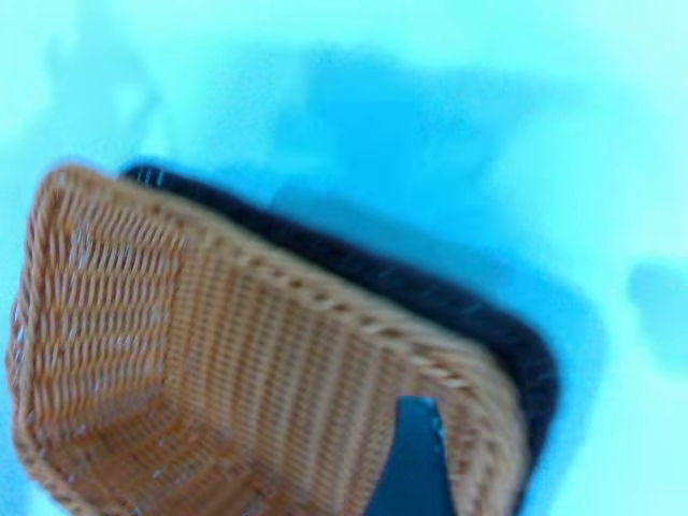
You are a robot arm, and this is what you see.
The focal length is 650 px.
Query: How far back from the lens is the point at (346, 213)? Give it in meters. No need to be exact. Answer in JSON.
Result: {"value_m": 0.40}
